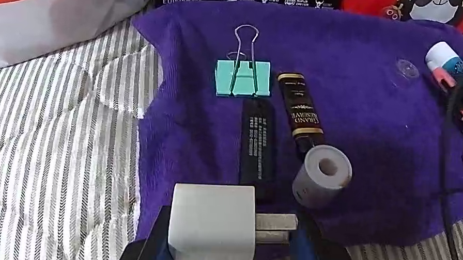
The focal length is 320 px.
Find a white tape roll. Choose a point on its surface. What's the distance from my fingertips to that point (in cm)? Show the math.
Where the fingertips would meet: pixel (234, 216), depth ≈ 13.1 cm
White tape roll: pixel (324, 175), depth ≈ 17.6 cm
Ahead = object depth − fingertip depth = 17.6 − 13.1 = 4.5 cm
Right of the fingertips ≈ 5.2 cm
Down from the fingertips ≈ -1.1 cm
Straight-line distance = √(ahead² + right² + down²) = √(4.5² + 5.2² + (-1.1)²) = 7.0 cm
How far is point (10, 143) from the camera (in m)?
0.20
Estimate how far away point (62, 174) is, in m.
0.19
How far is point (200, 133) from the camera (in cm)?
20.5
